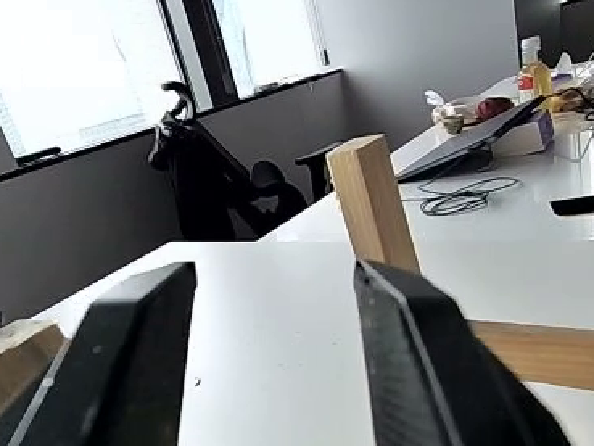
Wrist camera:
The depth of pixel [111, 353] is 6 centimetres.
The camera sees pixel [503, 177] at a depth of 81 centimetres.
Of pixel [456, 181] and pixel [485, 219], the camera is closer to pixel [485, 219].
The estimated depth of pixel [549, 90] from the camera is 106 centimetres.
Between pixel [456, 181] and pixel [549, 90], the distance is 39 centimetres.
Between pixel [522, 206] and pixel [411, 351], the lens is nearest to pixel [411, 351].
